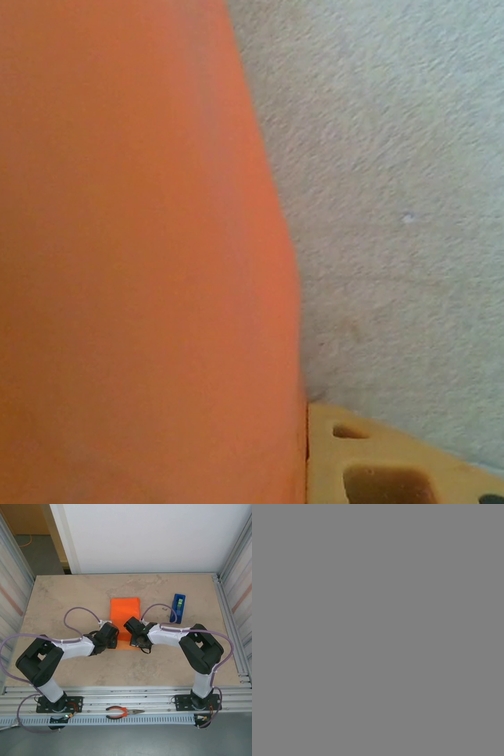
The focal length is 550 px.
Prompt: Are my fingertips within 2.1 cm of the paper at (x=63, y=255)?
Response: no

